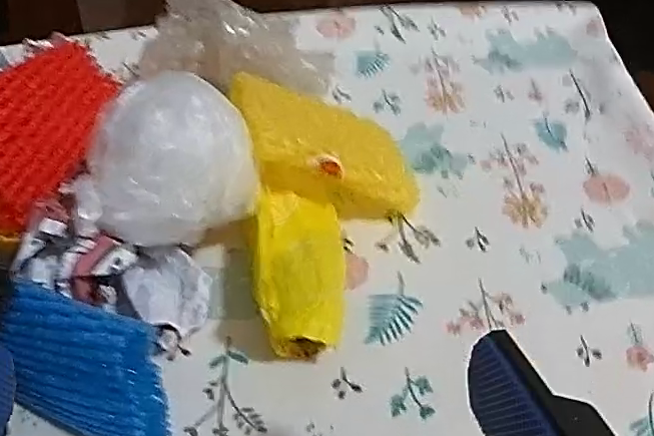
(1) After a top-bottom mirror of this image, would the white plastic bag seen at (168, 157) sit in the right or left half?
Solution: left
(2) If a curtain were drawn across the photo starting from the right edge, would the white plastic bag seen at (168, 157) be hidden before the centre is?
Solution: no
